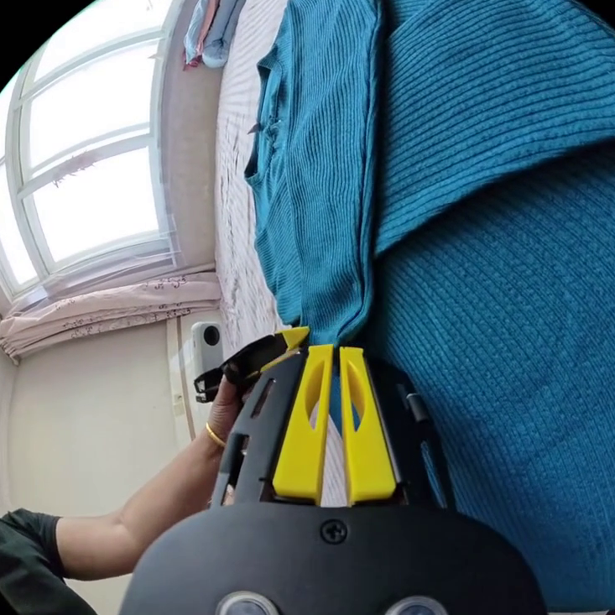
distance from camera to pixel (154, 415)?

I'd estimate 1743 millimeters.

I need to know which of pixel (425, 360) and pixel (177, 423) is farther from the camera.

Pixel (177, 423) is deeper.

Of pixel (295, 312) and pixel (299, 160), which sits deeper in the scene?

The more distant is pixel (295, 312).

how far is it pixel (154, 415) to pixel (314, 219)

They're about 2273 millimeters apart.

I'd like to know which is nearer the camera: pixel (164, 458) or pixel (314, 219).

Pretty sure it's pixel (314, 219).

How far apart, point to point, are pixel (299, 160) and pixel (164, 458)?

approx 2201 millimeters

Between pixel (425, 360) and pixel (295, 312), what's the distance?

260 millimeters or so.

